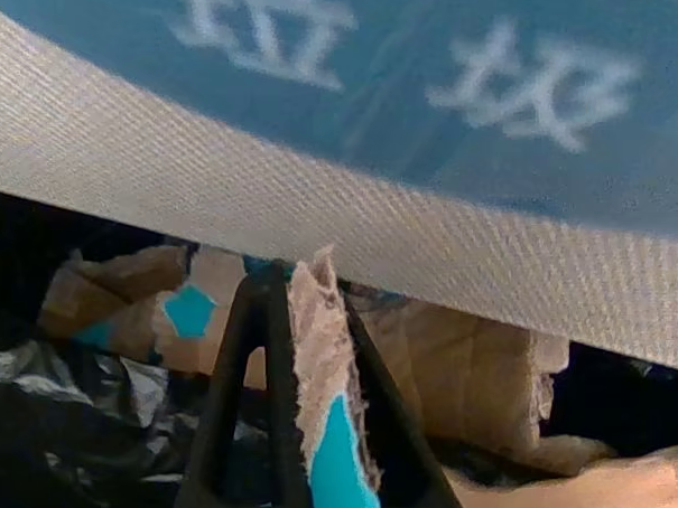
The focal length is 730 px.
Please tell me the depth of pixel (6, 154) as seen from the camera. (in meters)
Pixel (6, 154) is at a depth of 0.140 m.
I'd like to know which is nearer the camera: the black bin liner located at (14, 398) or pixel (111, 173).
Looking at the black bin liner located at (14, 398) and pixel (111, 173), the camera sits closer to pixel (111, 173).
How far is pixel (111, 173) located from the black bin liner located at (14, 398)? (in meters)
Between pixel (111, 173) and the black bin liner located at (14, 398), the distance is 0.083 m.
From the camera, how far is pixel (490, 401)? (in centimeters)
Looking through the camera, pixel (490, 401) is about 23.9 cm away.
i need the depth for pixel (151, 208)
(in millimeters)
The z-distance from the camera to pixel (151, 208) is 146 mm.
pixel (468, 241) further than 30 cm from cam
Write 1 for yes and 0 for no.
0
